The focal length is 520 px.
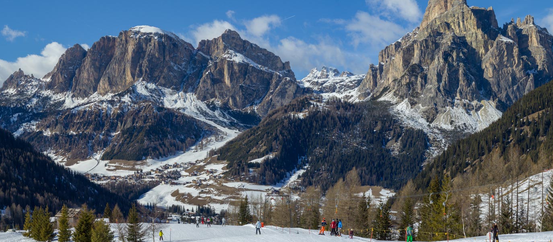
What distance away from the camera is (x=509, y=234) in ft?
206

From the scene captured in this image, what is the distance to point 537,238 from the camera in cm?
5048

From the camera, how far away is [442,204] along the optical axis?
248 feet

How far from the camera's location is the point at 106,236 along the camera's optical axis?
70705mm

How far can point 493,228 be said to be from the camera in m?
45.9

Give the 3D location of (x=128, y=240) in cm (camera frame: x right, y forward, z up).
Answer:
(-1991, 7176, -1607)

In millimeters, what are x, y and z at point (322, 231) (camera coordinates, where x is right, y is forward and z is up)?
(6103, 69475, -14628)

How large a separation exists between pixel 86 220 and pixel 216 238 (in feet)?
63.2

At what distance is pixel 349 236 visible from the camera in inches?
2625

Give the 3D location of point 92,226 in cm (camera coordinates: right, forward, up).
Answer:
(-2550, 7430, -1470)

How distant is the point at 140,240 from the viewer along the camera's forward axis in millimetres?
73223

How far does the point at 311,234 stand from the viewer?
2716 inches

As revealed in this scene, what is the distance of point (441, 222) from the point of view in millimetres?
76431
